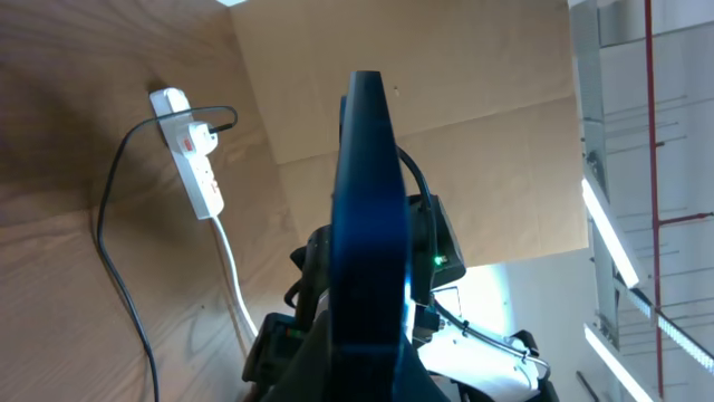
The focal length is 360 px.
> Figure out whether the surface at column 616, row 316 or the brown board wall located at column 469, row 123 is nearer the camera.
brown board wall located at column 469, row 123
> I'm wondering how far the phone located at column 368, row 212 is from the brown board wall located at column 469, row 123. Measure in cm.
90.1
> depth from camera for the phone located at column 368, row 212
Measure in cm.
5.6
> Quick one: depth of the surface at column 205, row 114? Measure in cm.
67.8
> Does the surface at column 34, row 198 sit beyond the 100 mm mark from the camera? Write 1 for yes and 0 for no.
1
